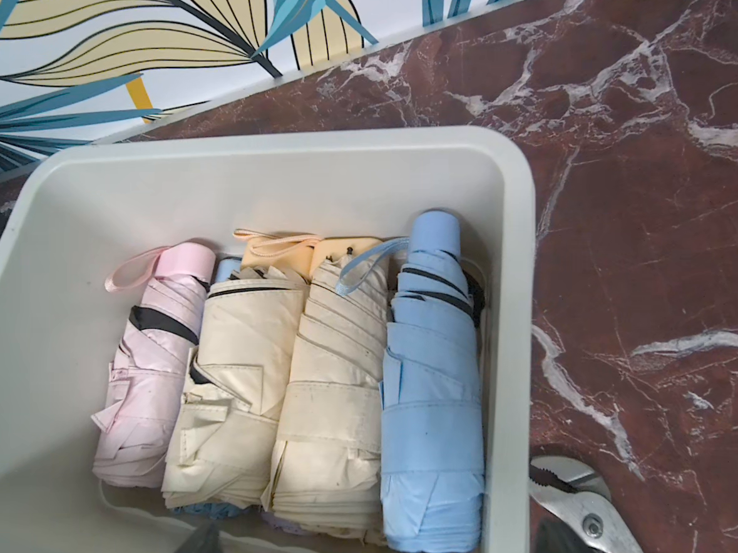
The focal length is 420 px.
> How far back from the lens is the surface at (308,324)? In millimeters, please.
251 mm
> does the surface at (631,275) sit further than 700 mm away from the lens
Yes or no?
No
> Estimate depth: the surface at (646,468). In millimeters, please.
252 mm
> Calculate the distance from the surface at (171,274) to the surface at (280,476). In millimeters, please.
162 mm
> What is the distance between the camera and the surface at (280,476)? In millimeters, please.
231 mm
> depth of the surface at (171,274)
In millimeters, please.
310 mm
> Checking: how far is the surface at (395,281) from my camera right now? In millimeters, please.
284 mm
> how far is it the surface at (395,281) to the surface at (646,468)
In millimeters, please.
192 mm
